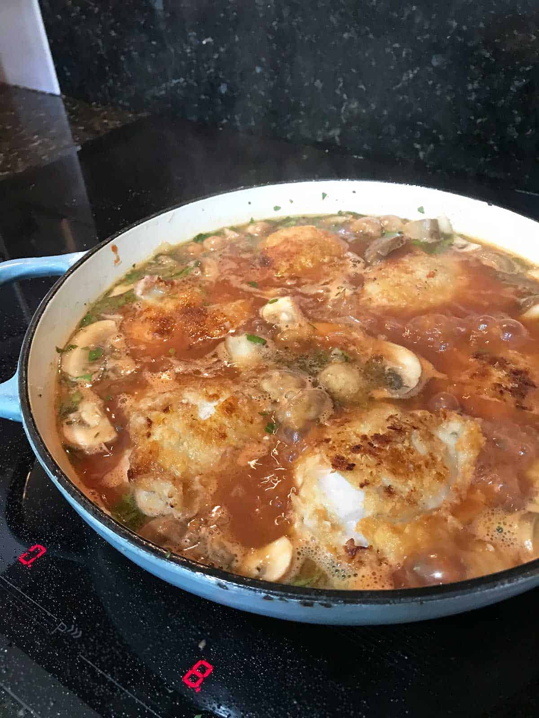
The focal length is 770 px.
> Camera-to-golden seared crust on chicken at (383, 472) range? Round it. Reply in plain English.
Estimated at 37 cm.
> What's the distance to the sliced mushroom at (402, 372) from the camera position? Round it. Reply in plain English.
It's 45 cm away.
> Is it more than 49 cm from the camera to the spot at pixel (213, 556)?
no
